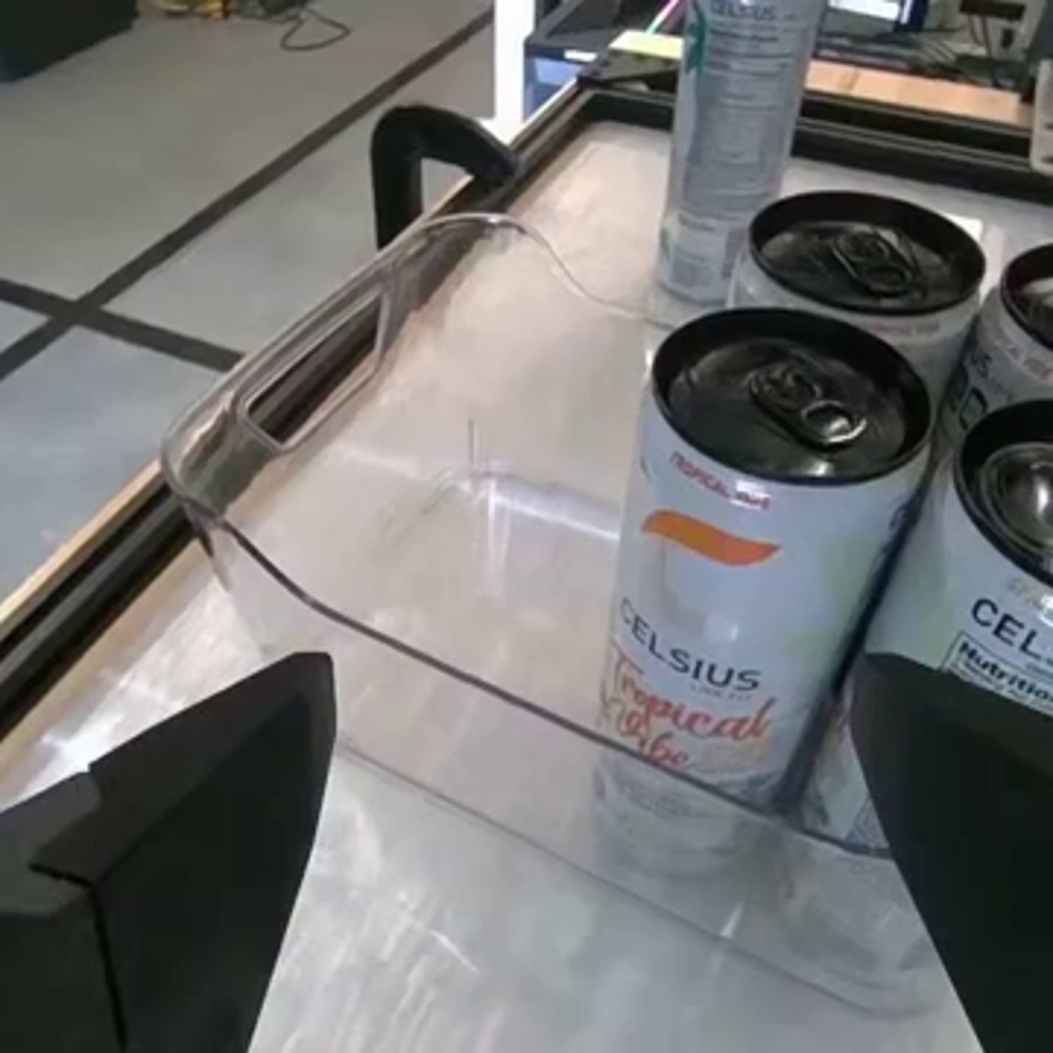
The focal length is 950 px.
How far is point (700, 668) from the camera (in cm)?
20.2
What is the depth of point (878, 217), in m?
0.230
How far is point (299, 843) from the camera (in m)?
0.094
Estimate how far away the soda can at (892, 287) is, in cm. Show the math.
Actual size ≈ 5.6 cm
Edges: (753, 219), (968, 325)
Size in the image = sqrt((968 - 753)^2 + (325 - 219)^2) = 240 px
Distance from the camera = focal length * actual size / size in the image = 950 * 5.6 / 240 = 22.2 cm
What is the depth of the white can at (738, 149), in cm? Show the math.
Actual size ≈ 4.4 cm
Edges: (674, 141), (784, 155)
Size in the image = sqrt((784 - 674)^2 + (155 - 141)^2) = 111 px
Distance from the camera = focal length * actual size / size in the image = 950 * 4.4 / 111 = 37.7 cm
